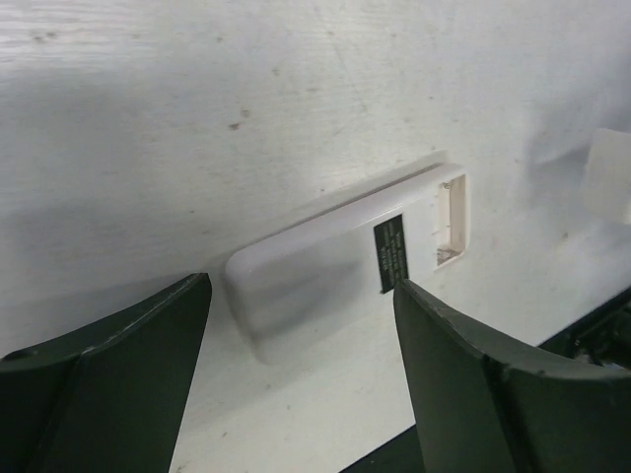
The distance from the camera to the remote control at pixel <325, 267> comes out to 0.163 meters.
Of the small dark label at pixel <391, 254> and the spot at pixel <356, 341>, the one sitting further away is the spot at pixel <356, 341>.
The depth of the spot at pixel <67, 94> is 0.111 meters.
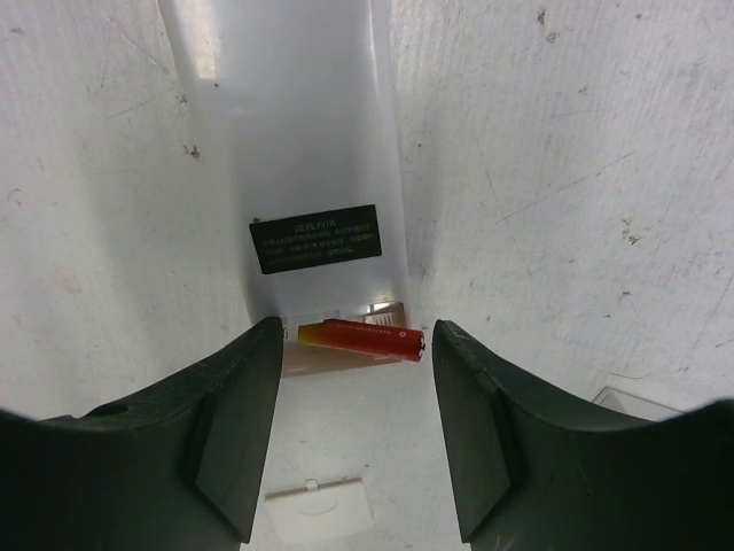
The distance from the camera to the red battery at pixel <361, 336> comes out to 0.145 meters.
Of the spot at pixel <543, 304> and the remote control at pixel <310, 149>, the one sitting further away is the spot at pixel <543, 304>.
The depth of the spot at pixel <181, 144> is 0.135 meters.
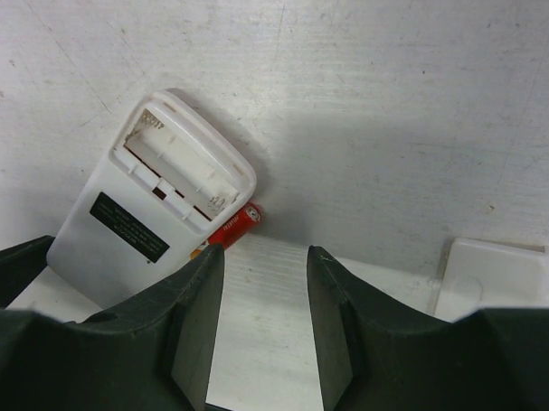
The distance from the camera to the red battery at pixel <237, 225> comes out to 0.151 meters.
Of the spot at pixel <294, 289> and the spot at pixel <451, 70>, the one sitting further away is the spot at pixel <294, 289>.
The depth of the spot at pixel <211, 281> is 0.115 meters.
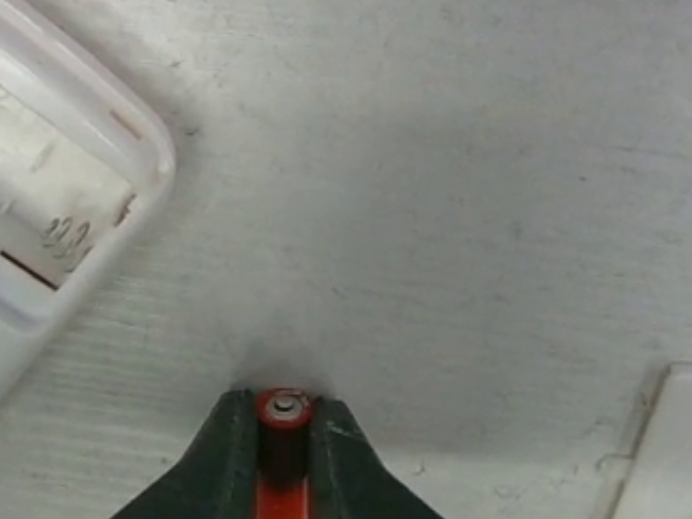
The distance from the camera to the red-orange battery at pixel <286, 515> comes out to 0.147 meters.
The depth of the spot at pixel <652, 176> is 0.126 meters.
